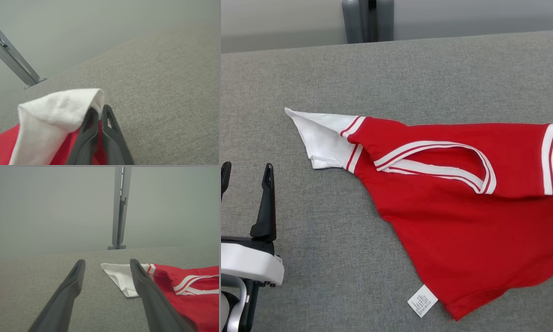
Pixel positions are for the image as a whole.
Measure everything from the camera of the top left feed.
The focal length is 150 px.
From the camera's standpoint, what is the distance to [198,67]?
195mm

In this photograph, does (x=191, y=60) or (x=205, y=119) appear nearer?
(x=205, y=119)

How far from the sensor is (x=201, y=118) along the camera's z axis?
0.468 ft

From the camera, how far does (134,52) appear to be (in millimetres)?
281

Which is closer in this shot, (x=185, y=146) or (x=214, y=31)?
(x=185, y=146)

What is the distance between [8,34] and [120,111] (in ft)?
1.748

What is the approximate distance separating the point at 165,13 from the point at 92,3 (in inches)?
10.68

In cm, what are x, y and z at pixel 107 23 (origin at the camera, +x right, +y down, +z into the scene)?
(-1.0, -21.2, 54.7)

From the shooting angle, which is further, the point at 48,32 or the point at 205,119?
the point at 48,32

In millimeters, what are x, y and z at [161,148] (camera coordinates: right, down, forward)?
(48, 60, 130)

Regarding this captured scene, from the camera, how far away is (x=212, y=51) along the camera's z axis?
8.37 inches

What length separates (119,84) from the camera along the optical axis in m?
0.216

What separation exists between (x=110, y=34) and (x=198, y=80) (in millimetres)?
446

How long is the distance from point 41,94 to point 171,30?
11.12 inches

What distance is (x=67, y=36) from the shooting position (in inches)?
21.44

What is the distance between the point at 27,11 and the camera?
0.473 metres

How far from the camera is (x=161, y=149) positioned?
0.424 feet
